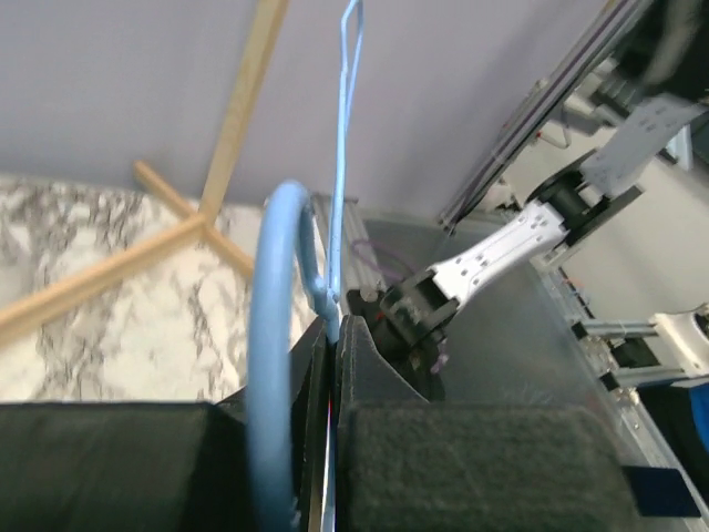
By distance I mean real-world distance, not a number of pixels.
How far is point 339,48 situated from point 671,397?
105.1 centimetres

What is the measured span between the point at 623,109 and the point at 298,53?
0.464 meters

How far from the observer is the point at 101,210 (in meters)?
0.565

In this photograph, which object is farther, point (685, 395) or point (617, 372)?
point (685, 395)

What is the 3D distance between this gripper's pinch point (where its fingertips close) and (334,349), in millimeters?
37

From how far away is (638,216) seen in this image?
2253mm

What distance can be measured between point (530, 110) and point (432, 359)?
44.2 centimetres

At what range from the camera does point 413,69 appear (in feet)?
2.037

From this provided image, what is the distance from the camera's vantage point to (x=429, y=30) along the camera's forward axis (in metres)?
0.580

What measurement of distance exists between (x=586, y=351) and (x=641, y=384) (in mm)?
123

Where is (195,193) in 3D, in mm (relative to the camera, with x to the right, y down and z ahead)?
(-259, -124, 687)

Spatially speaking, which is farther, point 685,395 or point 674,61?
point 685,395

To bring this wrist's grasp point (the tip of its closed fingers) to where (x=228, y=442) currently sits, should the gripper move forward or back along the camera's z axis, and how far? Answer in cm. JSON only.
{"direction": "back", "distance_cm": 11.2}

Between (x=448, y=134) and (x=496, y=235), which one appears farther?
(x=448, y=134)

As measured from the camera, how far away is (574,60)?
2.142 feet

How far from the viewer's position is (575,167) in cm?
58.1

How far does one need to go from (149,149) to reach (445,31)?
0.441m

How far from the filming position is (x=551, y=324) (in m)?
0.854

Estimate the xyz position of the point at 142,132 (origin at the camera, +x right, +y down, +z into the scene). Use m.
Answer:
(-0.292, -0.188, 0.582)

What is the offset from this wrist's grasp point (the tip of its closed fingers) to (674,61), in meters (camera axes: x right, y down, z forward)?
(0.233, -0.169, 0.159)

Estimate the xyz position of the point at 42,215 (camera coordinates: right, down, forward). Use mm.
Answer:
(-385, -69, 523)

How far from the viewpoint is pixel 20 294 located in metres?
0.458

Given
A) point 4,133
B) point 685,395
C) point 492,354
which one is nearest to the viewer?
point 4,133

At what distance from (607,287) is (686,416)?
5.204 ft

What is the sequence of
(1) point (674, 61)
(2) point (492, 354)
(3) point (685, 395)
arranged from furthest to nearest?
(3) point (685, 395)
(2) point (492, 354)
(1) point (674, 61)

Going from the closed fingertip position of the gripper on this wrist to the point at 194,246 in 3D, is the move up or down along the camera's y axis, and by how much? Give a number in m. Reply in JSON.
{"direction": "up", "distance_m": 0.053}

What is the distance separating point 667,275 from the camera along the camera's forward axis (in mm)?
2149
